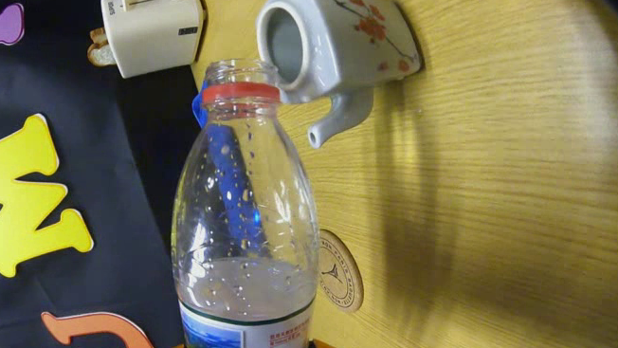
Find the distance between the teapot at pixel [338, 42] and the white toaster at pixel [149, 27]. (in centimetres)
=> 38.9 centimetres.
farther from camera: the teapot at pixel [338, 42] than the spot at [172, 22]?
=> No.
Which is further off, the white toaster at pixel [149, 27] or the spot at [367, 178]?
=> The white toaster at pixel [149, 27].
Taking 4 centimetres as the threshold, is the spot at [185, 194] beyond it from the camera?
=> Yes.
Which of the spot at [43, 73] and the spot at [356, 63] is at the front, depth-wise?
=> The spot at [356, 63].
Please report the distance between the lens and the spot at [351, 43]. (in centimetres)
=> 10.6 centimetres.
